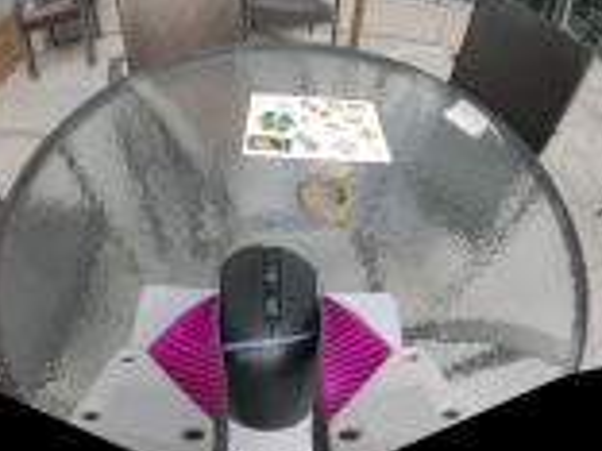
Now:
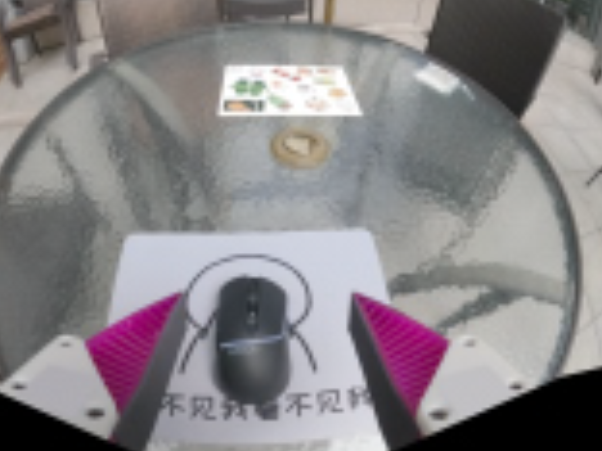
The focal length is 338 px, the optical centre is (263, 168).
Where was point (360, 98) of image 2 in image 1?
[390, 140]
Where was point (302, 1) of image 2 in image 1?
[328, 12]
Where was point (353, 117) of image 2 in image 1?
[382, 163]
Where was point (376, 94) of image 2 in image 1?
[403, 132]
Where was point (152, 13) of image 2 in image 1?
[174, 17]
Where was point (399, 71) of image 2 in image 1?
[428, 107]
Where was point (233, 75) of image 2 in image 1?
[259, 106]
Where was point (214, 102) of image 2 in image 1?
[238, 133]
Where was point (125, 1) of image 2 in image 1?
[147, 4]
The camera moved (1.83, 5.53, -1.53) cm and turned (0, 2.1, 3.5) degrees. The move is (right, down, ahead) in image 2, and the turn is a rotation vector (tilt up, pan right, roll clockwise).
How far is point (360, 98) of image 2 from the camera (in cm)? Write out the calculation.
In image 1: (390, 140)
Lens distortion: too large to triangulate
Depth by eye: about 53.1 cm
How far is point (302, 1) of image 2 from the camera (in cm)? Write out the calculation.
In image 1: (328, 12)
Lens distortion: too large to triangulate
Depth by eye: about 193.0 cm
